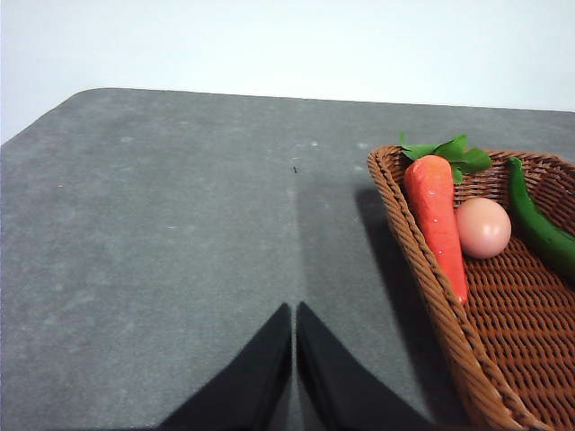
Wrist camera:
[request] In three-dimensional space, how far apart are the point at (528, 356) and the point at (333, 405)? No need to be exact. Reply in plain English.
[reply] The distance of the point at (528, 356) from the point at (333, 405) is about 0.23 m.
[request] Judge whether the point at (333, 405) lies more than 0.051 m away from the camera. Return a boolean.
[reply] true
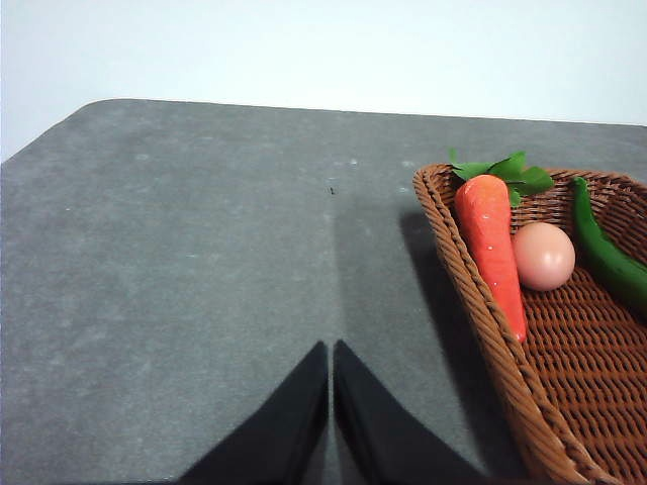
[request] In three-dimensional space, how far apart are the point at (153, 336) and the point at (396, 150)? No need to be exact. Reply in plain English.
[reply] The distance of the point at (153, 336) from the point at (396, 150) is about 0.40 m.
[request] Judge whether the point at (153, 336) lies more than 0.18 m away from the camera. Return a boolean.
[reply] true
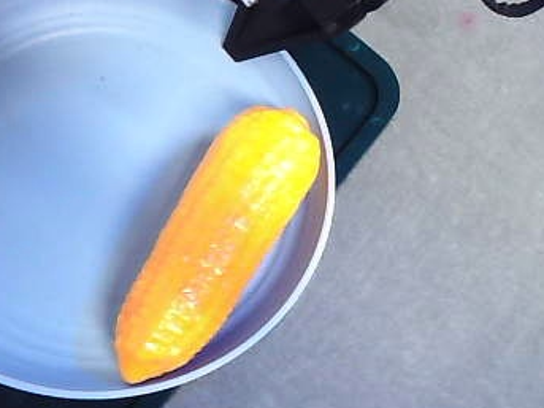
[request] In three-dimensional space, how far apart are the point at (64, 204) and the point at (337, 207)? No need to be exact. Reply in plain English.
[reply] The distance of the point at (64, 204) from the point at (337, 207) is about 0.13 m.
[request] Judge whether the point at (425, 389) lies more than 0.1 m away from the camera. Return a boolean.
[reply] true
